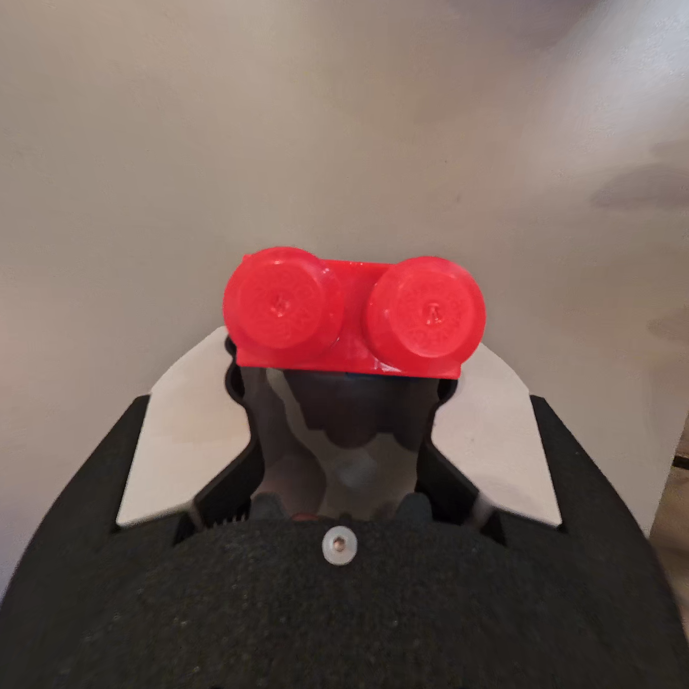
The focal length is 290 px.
What's the range from the camera to point (340, 463)? (Unit: cm) 13.4 cm
I need the actual distance from the red block @ (352, 317) to point (142, 116), not the on-screen one. (Unit: cm) 18.8 cm
Distance from camera to point (429, 4) minus distance to point (199, 324): what is it? (Unit: cm) 3.1 cm
depth from camera for the red block @ (352, 317)
(Unit: cm) 7.8 cm
